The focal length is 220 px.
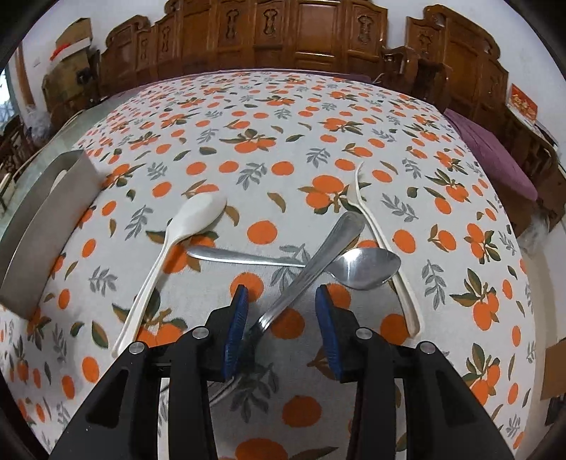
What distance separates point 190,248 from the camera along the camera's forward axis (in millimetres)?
147

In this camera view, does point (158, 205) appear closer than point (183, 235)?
No

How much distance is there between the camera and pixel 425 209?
6.72 inches

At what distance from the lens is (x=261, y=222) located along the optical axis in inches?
6.32

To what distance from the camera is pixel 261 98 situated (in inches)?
12.23

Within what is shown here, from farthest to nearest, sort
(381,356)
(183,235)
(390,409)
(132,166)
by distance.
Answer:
(132,166), (183,235), (381,356), (390,409)

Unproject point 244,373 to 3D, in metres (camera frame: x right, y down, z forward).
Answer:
(-0.020, 0.074, 0.103)

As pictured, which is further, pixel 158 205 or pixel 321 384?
pixel 158 205

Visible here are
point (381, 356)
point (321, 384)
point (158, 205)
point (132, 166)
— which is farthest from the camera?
point (132, 166)

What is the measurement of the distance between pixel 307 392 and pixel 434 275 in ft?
0.399

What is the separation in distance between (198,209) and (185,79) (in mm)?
582

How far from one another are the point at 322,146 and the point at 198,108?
234 mm

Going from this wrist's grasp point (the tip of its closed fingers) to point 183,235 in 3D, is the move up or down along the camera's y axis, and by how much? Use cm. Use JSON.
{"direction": "up", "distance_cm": 3.9}

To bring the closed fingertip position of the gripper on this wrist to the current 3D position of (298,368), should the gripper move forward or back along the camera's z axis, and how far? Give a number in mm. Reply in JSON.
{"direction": "back", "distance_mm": 25}

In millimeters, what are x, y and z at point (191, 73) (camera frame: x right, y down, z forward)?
(-546, -999, 953)

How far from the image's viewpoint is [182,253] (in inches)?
5.72

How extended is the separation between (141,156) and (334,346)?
29.0 cm

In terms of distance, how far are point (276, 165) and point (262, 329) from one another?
0.483 feet

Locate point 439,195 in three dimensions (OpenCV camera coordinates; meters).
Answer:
(0.166, -0.046, 0.183)

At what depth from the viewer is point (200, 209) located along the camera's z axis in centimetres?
15.0

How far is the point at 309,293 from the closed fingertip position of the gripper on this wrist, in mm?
16

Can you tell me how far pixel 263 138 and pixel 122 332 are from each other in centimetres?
23.0

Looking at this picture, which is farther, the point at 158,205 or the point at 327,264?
the point at 158,205

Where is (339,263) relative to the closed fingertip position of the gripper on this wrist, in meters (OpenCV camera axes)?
(0.036, -0.020, 0.007)

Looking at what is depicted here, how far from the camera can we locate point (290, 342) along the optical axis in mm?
113

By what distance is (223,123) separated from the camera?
0.843ft

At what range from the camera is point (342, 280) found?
13.2cm
